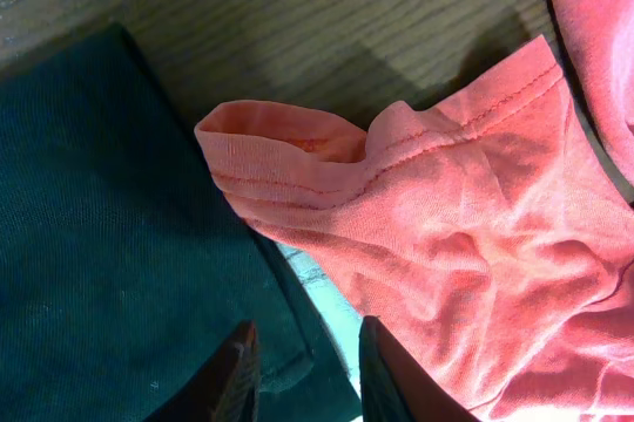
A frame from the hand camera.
How far should you strafe to line up with the coral-red garment @ (x=624, y=34)? right by 122 mm
what's the forward distance to the black fabric @ (x=105, y=270) from the fingertips along the gripper's pointing direction 34 mm
how much sideways and how much vertical for the gripper to target the black fabric @ (x=105, y=270) left by 67 mm, up by 0 mm
How far in front of the end effector tip, along its axis, is the coral-red garment @ (x=624, y=34)? 89 mm
Compute the up-down displacement of the coral-red garment @ (x=624, y=34) from the gripper's pointing axis in the gripper's own frame. up by 72 mm
